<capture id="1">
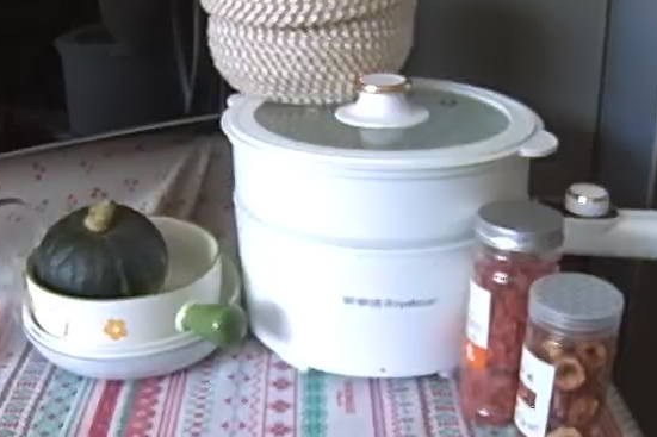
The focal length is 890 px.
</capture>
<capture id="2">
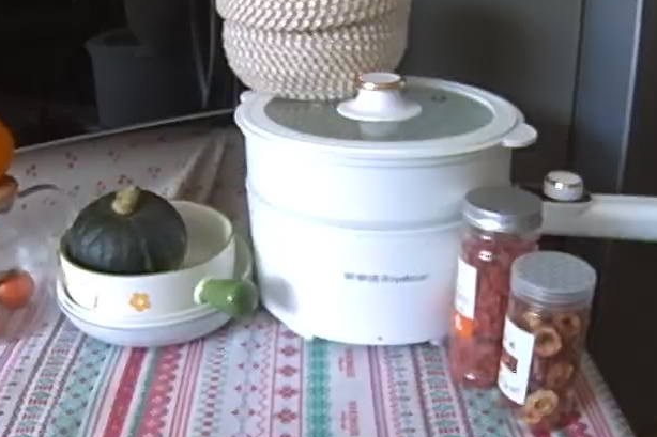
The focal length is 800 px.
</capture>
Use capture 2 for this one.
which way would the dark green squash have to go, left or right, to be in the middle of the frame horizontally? right
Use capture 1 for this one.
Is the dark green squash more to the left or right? left
